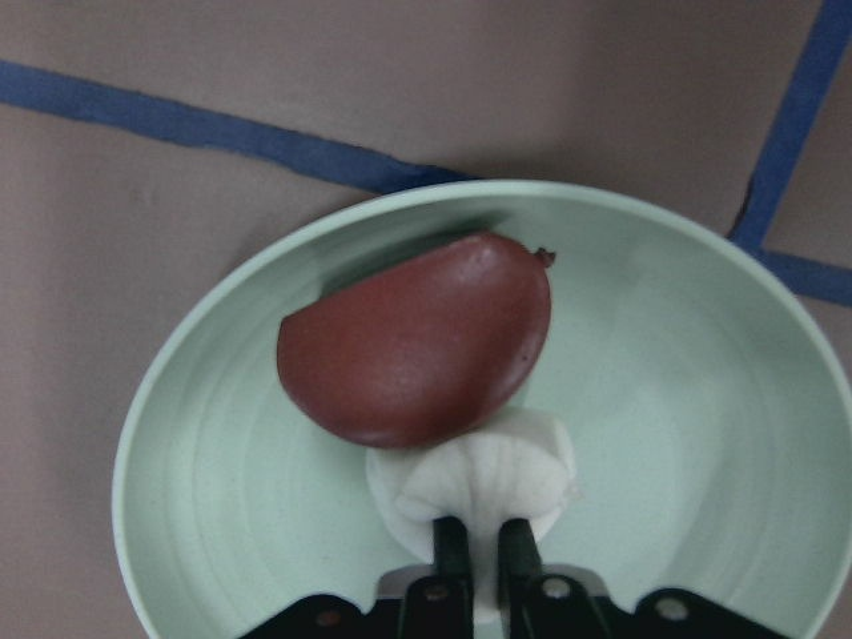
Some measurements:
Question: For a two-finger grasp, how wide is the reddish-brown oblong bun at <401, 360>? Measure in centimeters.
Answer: 4.4 cm

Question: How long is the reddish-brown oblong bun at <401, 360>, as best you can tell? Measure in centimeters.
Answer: 6.3 cm

